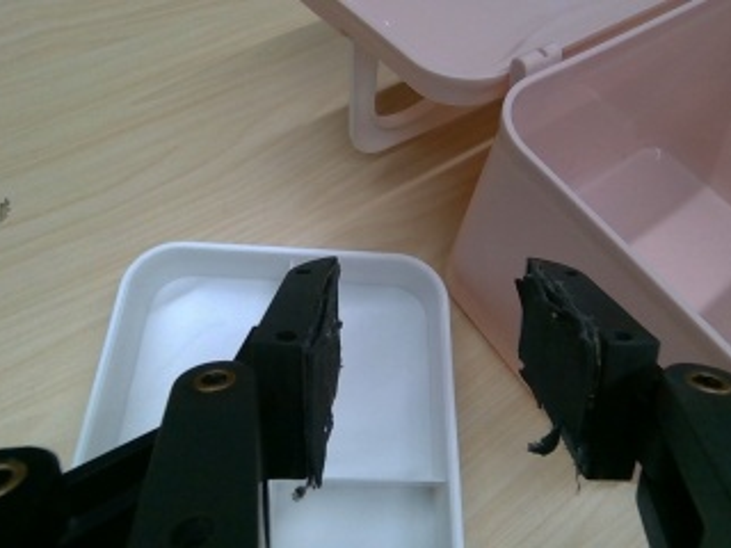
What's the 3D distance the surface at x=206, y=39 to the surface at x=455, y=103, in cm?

23.3 centimeters

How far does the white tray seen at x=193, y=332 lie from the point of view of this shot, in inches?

10.1 inches

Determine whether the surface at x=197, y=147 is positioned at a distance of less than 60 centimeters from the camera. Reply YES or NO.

YES

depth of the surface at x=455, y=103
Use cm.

20.9 centimeters

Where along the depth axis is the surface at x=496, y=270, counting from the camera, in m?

0.221 meters

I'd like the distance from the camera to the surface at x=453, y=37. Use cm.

23.5 centimeters

